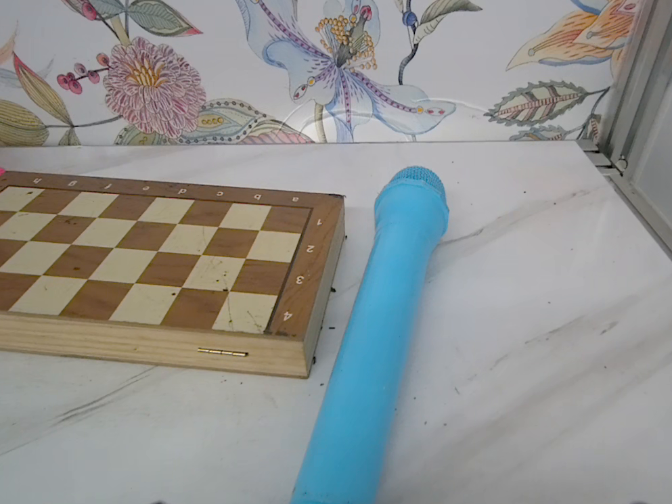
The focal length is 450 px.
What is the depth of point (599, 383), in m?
0.238
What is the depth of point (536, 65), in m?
0.444
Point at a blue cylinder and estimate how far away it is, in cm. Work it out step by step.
Location: (371, 364)
Endpoints: (333, 369), (400, 388)
Size in the image = sqrt((400 - 333)^2 + (388 - 369)^2) = 70 px
True size: about 3.0 cm
Distance = focal length * true size / size in the image = 450 * 3.0 / 70 = 19.3 cm
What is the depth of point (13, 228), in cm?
26.7
